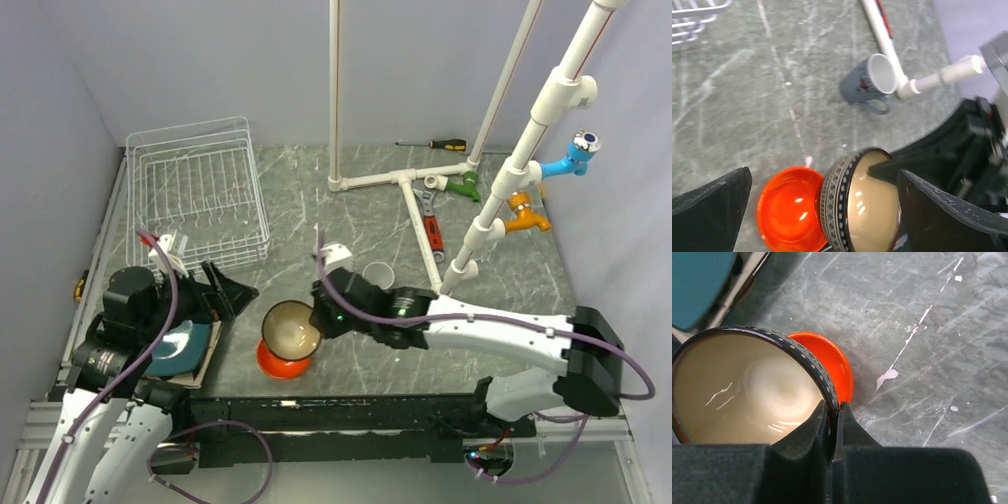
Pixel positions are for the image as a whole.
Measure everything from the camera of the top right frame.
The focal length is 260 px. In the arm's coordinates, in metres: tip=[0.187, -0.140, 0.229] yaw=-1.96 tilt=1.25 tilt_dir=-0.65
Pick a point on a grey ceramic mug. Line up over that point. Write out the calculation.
Grey ceramic mug: pixel (871, 83)
Spot straight below the gripper: (721, 194)
Offset right in the picture: about 0.178 m
Offset up in the picture: about 0.176 m
Picture right, in the arm's axes = (cos(yaw), sin(yaw)) = (cos(-1.96), sin(-1.96)) = (-0.379, -0.925)
Picture up, in the arm's axes = (-sin(yaw), cos(yaw)) = (0.925, -0.379)
Move = offset right * picture right + offset up * picture up = 0.178 * (-0.379, -0.925) + 0.176 * (0.925, -0.379) = (0.095, -0.231) m
Target = tip + move = (0.187, -0.140) + (0.095, -0.231) = (0.282, -0.371) m
Distance to move = sqrt(0.095^2 + (-0.231)^2) = 0.250 m
Lined up to begin with (within 0.02 m)? 0.250 >= 0.02, so no
